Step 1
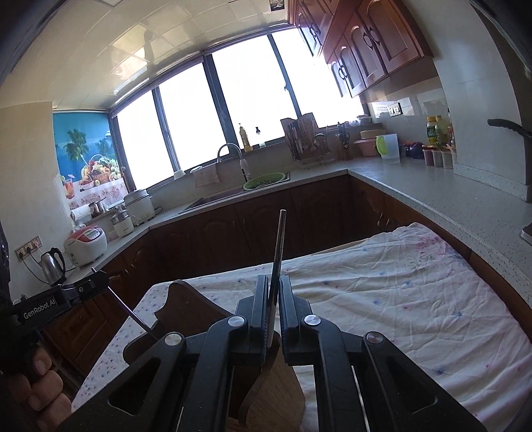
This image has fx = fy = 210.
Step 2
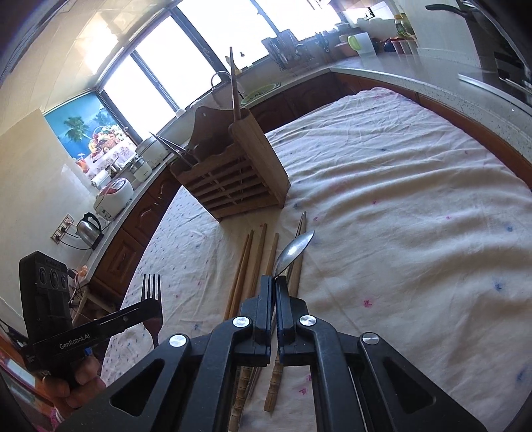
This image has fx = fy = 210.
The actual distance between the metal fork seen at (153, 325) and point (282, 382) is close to 0.13 metres.
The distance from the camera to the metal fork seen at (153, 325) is 0.16 metres.
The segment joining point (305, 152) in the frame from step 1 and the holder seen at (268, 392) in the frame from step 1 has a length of 1.49 metres.
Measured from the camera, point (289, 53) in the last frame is 1.13 metres away.
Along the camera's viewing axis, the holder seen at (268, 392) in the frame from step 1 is 0.10 metres out.
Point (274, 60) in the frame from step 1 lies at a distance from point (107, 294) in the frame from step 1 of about 2.27 metres.
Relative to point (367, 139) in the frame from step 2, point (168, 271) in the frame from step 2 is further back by 0.05 metres.
